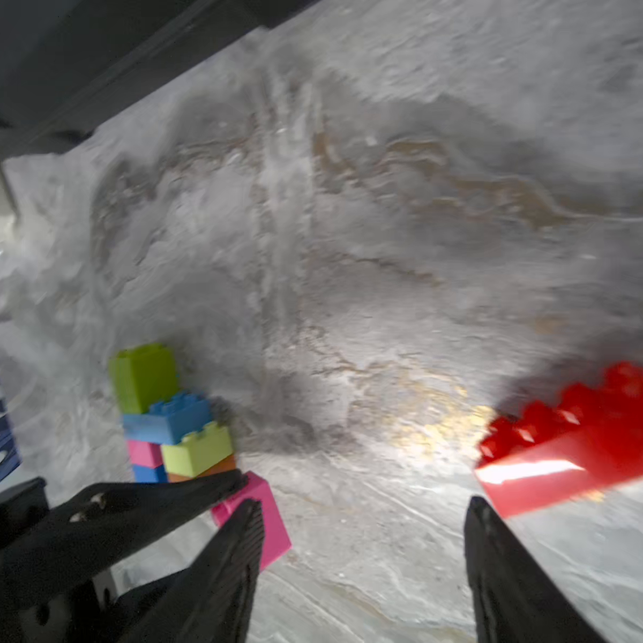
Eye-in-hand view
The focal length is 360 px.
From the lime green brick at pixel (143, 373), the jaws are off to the right as seen in the photo.
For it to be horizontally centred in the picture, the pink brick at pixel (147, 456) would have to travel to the right.
